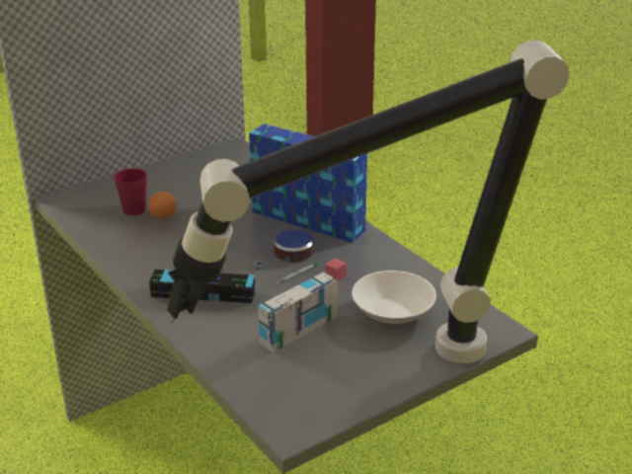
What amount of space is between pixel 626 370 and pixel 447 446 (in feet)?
2.100

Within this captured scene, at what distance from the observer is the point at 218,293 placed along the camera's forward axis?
1939mm

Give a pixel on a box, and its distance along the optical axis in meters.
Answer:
(315, 195), 2.132 meters

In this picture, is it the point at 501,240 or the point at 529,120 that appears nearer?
the point at 529,120

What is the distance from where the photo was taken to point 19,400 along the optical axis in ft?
9.037

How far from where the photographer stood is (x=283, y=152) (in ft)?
4.920

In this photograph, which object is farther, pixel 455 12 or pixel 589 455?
pixel 455 12

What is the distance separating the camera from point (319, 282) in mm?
1848

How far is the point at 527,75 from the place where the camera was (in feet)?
4.929

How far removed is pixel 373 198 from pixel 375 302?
1.840 m

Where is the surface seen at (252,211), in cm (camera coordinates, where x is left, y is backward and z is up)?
(14.7, -226.0, 5.8)

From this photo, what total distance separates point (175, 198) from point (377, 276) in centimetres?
54.7

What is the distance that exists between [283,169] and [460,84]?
1.005 ft

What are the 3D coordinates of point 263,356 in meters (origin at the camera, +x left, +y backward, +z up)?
(0.097, -1.796, -0.221)

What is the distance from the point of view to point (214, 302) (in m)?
1.946

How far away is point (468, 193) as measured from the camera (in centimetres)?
378.7

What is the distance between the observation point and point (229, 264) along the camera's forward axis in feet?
6.784

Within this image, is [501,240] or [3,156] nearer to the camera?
[501,240]
